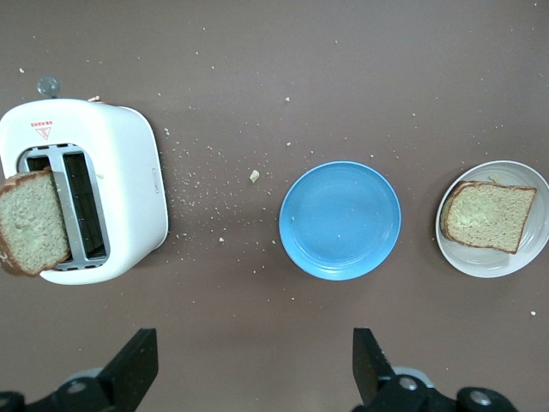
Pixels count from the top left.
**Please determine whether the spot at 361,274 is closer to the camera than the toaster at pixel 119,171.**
no

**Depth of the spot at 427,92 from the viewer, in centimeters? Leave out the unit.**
52.3

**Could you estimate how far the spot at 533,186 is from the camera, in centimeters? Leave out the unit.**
54.6

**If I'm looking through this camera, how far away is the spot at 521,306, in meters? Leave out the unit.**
0.599

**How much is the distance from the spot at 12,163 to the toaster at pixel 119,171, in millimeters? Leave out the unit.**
116

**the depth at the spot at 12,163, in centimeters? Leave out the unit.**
37.3

